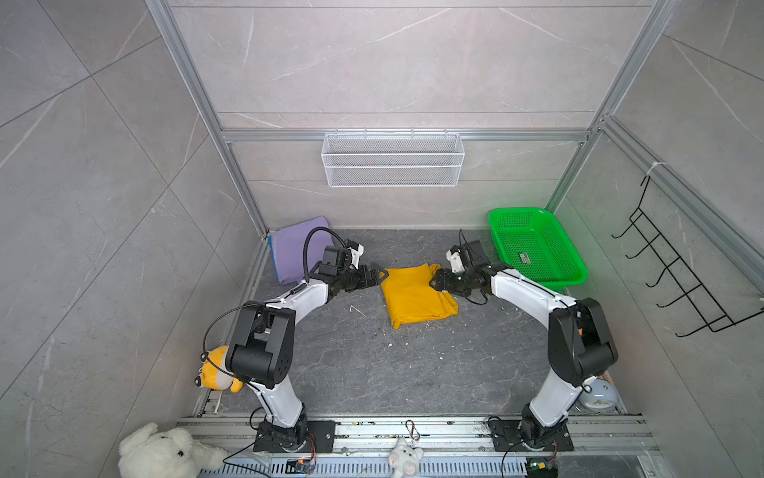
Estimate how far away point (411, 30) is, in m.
0.73
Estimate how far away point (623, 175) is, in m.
0.84
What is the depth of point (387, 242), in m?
1.19
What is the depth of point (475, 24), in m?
0.73
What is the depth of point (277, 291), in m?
1.04
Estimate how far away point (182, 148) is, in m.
0.79
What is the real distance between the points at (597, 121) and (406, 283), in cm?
78.8
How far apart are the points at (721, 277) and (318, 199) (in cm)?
113.9
